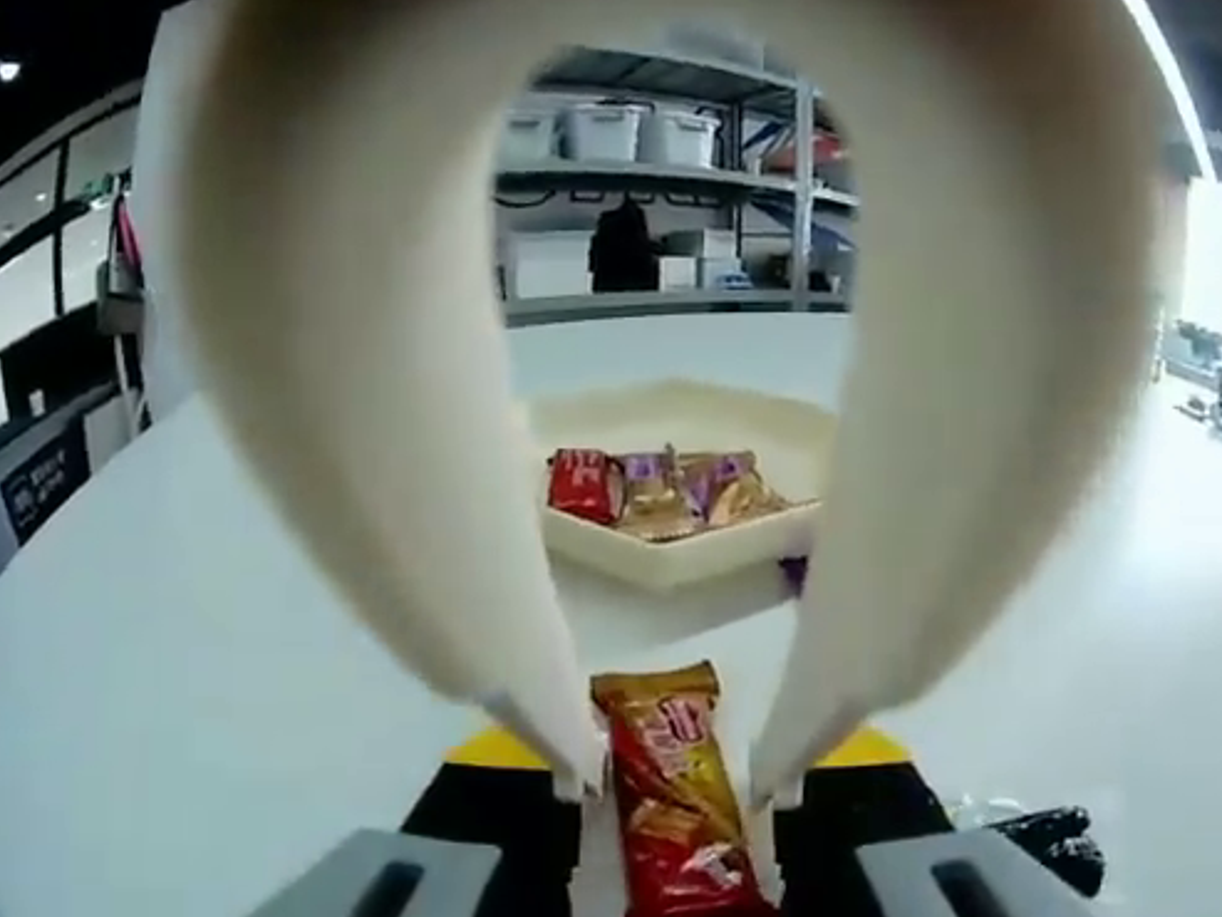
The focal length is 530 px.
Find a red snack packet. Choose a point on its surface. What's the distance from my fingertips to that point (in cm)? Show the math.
Where the fingertips would meet: at (665, 691), depth: about 12.4 cm
Red snack packet: at (583, 477), depth: about 24.6 cm
Ahead = object depth - fingertip depth = 24.6 - 12.4 = 12.2 cm
Right of the fingertips: about -4.1 cm
Down from the fingertips: about -5.6 cm
Straight-line distance = sqrt(ahead^2 + right^2 + down^2) = sqrt(12.2^2 + (-4.1)^2 + (-5.6)^2) = 14.0 cm
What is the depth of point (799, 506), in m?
0.20
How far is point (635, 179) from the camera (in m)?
2.05
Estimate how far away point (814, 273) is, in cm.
256.4
